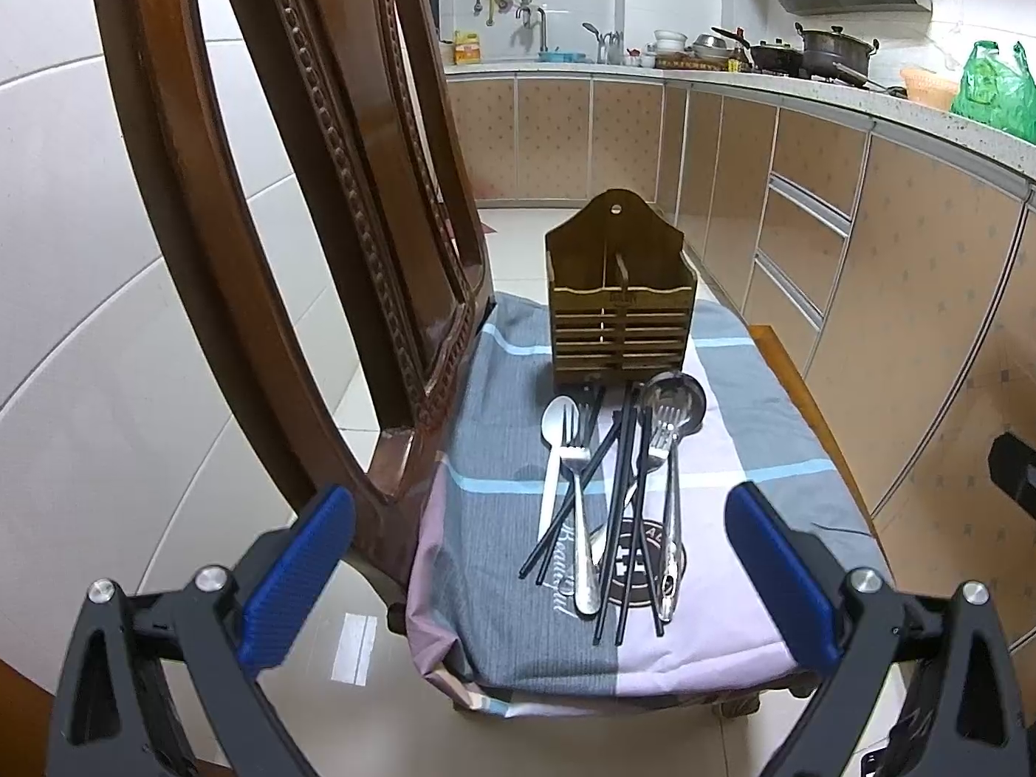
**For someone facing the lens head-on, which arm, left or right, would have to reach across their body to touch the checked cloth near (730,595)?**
right

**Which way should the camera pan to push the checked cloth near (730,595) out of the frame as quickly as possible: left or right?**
left

